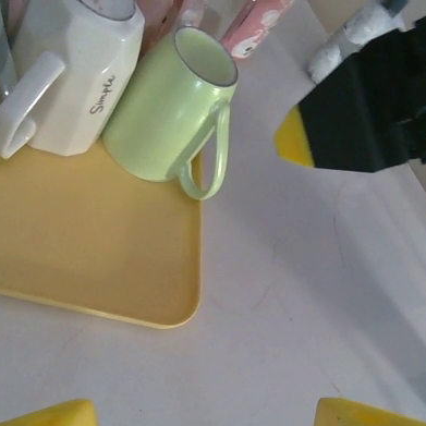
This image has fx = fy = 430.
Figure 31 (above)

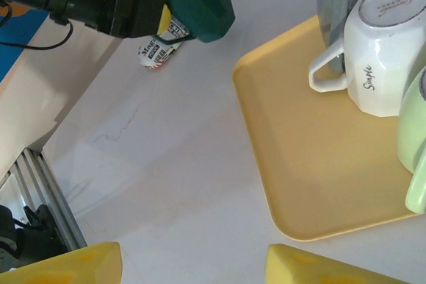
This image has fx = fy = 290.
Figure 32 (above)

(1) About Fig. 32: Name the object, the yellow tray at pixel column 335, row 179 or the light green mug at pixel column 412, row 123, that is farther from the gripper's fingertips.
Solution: yellow tray
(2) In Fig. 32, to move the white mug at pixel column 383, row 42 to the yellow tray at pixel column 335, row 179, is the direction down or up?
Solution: down
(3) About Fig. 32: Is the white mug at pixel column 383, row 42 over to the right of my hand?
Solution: yes
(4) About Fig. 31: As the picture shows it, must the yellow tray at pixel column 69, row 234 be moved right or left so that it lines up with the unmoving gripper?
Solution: right
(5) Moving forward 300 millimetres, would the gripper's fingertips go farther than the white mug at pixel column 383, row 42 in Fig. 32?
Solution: yes
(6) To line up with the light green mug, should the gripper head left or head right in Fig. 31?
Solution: left
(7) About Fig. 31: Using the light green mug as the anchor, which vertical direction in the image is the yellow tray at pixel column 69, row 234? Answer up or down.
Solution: down
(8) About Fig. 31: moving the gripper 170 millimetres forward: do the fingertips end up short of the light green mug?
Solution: yes
